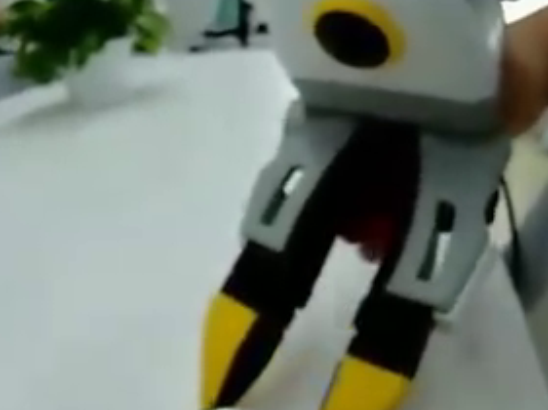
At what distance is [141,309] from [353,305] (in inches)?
4.46

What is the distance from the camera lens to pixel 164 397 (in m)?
0.155

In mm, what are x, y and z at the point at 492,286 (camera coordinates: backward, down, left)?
(-227, 45, -135)

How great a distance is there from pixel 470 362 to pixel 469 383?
0.014 m

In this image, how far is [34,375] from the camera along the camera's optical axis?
0.522 feet

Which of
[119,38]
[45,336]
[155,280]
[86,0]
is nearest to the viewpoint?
[45,336]

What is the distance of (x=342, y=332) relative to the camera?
0.194 meters

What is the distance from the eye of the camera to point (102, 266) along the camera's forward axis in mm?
244

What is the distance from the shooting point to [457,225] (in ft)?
0.405

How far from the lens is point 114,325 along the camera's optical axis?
196 millimetres

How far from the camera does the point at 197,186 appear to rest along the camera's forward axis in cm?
35.9

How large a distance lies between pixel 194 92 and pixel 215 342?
0.711m

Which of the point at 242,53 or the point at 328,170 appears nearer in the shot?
the point at 328,170

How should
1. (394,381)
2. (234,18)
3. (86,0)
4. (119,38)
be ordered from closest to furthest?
(394,381) < (86,0) < (119,38) < (234,18)

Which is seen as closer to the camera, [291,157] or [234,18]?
[291,157]

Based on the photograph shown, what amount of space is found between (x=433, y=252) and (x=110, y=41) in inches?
28.75

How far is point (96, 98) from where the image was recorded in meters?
0.734

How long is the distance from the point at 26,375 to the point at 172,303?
0.284 ft

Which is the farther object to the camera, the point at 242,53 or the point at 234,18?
the point at 234,18

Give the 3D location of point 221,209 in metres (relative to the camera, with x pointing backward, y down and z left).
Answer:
(-0.315, 0.004, 0.040)

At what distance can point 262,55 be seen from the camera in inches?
58.34

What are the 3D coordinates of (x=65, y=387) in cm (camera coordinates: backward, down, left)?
(-15.5, 8.0, 9.2)
